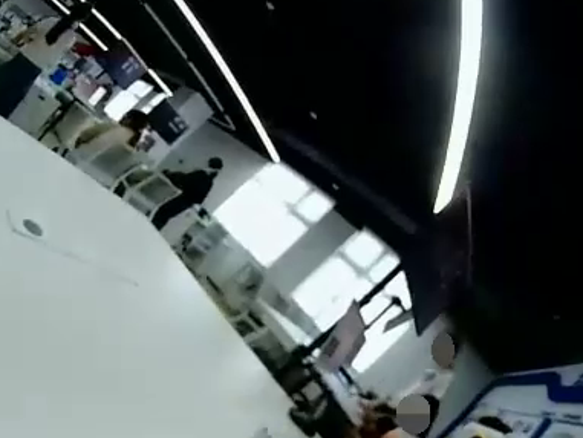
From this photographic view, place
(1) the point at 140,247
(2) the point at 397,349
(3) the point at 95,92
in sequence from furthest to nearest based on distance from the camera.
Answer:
(2) the point at 397,349
(3) the point at 95,92
(1) the point at 140,247

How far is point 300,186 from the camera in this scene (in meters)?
5.418

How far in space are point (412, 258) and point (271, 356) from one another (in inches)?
63.43

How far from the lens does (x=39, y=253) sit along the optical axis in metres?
0.337

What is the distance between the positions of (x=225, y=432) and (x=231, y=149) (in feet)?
19.154

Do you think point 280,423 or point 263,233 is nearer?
point 280,423

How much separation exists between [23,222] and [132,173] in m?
2.452

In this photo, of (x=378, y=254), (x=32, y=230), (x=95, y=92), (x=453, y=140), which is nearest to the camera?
(x=32, y=230)

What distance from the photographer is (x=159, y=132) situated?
10.925 ft

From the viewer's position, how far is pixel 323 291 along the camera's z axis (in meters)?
4.480

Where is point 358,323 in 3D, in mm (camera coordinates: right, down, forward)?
(256, 372, 1133)

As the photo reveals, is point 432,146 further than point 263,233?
No

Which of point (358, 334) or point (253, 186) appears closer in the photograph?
point (358, 334)

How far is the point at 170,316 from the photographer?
1.894ft

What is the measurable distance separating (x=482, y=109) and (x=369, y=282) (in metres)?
3.061

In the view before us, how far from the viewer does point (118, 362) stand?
1.024 ft

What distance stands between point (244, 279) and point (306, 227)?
1.260m

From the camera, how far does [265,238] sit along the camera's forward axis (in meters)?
5.017

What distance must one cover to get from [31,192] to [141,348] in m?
0.364

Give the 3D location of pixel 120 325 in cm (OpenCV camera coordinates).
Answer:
(-23.7, 14.1, 38.5)

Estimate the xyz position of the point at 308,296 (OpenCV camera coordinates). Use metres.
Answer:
(0.247, 1.077, 4.477)

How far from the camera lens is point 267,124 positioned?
497.8 cm

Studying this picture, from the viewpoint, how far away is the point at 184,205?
3.306 m
